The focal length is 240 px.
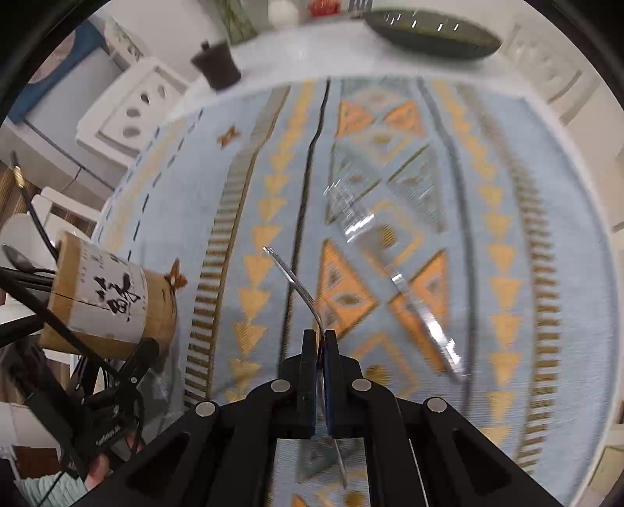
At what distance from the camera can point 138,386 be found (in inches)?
7.40

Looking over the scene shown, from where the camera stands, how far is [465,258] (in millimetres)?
147

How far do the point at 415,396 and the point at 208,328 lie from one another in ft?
0.542

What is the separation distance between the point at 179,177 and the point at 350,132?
8.61 inches

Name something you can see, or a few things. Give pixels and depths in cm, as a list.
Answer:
- white label (107,291): 12.5 cm
- bamboo holder (155,312): 17.2 cm

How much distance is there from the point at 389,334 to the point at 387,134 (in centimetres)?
18.6

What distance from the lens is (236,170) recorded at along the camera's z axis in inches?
9.06

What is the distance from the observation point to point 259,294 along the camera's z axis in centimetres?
18.0

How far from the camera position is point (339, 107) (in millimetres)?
233

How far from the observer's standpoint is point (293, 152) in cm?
21.6

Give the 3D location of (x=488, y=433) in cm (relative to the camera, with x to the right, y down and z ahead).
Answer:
(12.2, 10.9, 10.5)

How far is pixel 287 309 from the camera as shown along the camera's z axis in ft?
0.560

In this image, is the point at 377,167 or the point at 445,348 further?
the point at 377,167

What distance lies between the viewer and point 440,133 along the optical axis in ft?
0.606

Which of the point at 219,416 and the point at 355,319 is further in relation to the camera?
the point at 355,319

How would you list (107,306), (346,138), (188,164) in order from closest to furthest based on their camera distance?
(107,306) < (346,138) < (188,164)

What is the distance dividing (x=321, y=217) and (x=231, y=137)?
0.627 feet

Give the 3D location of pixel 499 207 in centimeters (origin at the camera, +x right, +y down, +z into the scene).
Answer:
(15.4, -5.7, 14.7)
